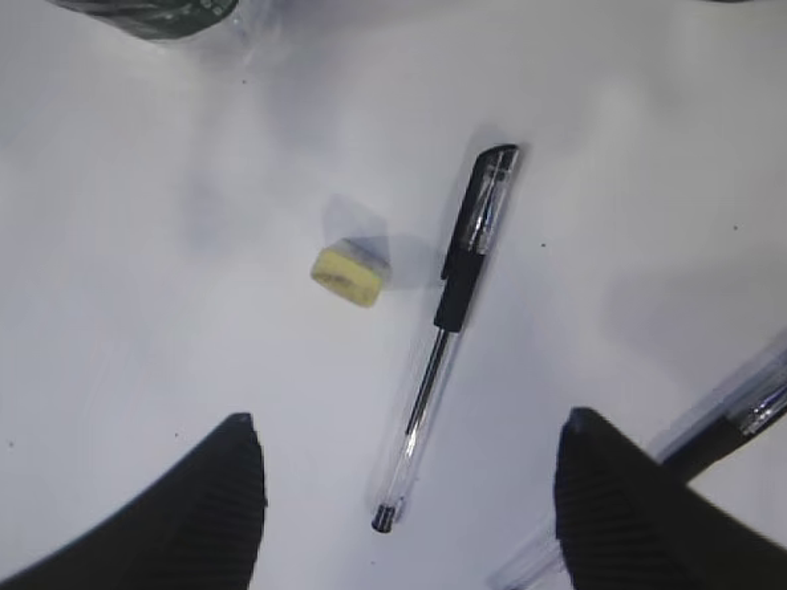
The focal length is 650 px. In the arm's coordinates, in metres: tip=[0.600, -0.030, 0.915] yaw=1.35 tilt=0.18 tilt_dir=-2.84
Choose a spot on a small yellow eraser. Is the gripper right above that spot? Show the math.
Small yellow eraser: pixel (348, 271)
Where the gripper would land: (428, 273)
Offset right in the picture ~ -0.024 m
Offset up in the picture ~ 0.008 m
Picture right, in the arm's axes = (cos(yaw), sin(yaw)) = (cos(1.35), sin(1.35)) = (0.219, 0.976)
Picture up, in the arm's axes = (-sin(yaw), cos(yaw)) = (-0.976, 0.219)
Move = offset right * picture right + offset up * picture up = -0.024 * (0.219, 0.976) + 0.008 * (-0.976, 0.219) = (-0.013, -0.022) m
Target = tip + move = (0.600, -0.030) + (-0.013, -0.022) = (0.587, -0.052) m
Length of the move = sqrt((-0.013)**2 + (-0.022)**2) = 0.026 m
Lined up (within 0.02 m)? 0.026 >= 0.02, so no
